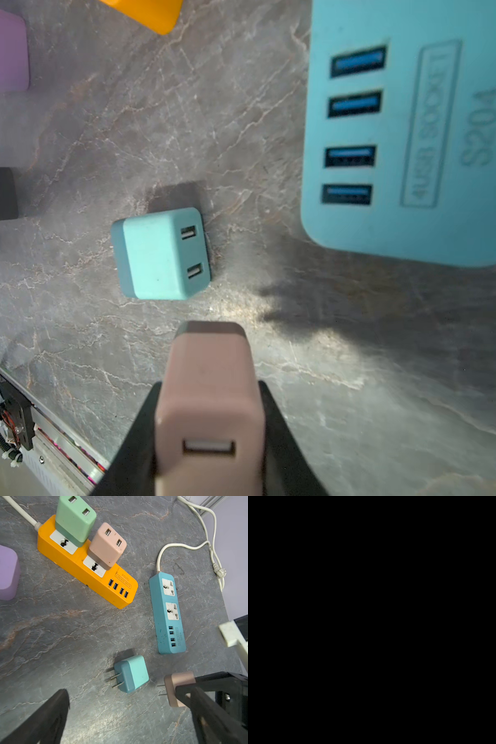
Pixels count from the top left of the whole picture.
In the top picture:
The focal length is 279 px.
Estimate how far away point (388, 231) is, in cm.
7.2
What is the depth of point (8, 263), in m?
0.325
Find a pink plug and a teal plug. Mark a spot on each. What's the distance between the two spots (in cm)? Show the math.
Pink plug: at (209, 377), depth ≈ 7.3 cm
Teal plug: at (162, 253), depth ≈ 13.0 cm
Offset across the image ≈ 3.5 cm
Depth offset = 13.0 − 7.3 = 5.7 cm
Distance = √(offset across the image² + depth offset²) = √(3.5² + 5.7²) = 6.7 cm
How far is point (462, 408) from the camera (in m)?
0.094
